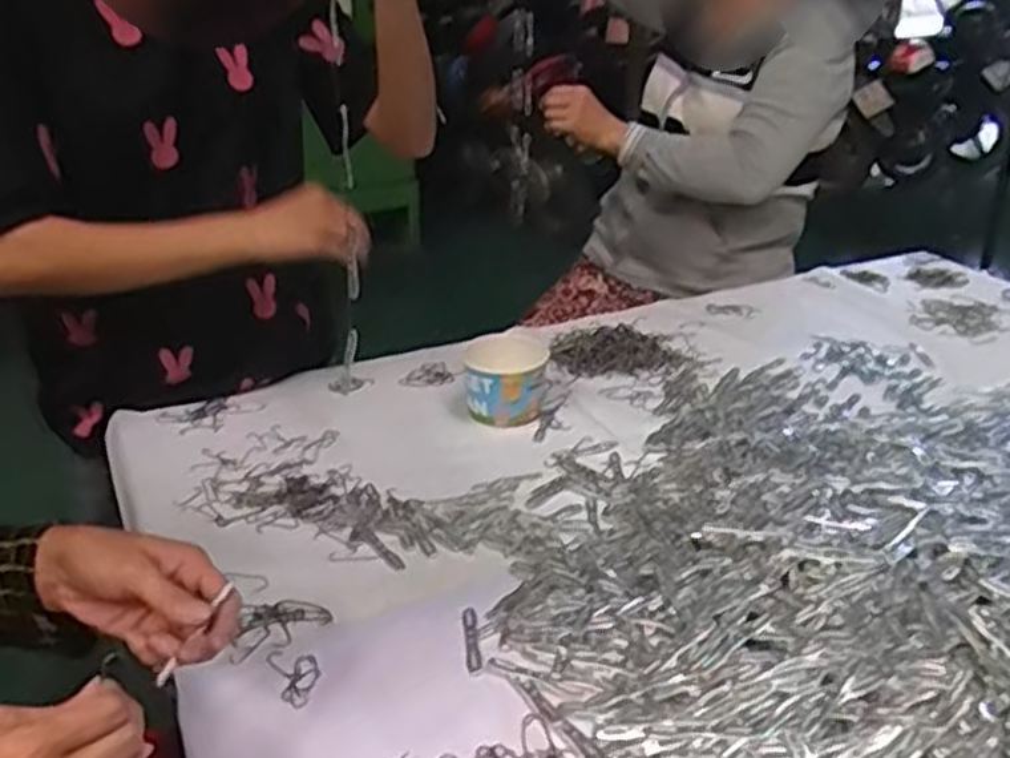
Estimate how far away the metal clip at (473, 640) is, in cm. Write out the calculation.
Opposite edges: (468, 607), (475, 672)
Real size: about 4.9 cm
Apparent size = sqrt((475 - 468)^2 + (672 - 607)^2) = 65 px
Focal length: about 940 px
Depth = focal length * real size / apparent size = 940 * 4.9 / 65 = 70.9 cm
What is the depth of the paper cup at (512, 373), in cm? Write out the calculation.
Opposite edges: (509, 330), (509, 427)
Real size: about 10.8 cm
Apparent size = 427 - 330 = 97 px
Depth = focal length * real size / apparent size = 940 * 10.8 / 97 = 104.7 cm
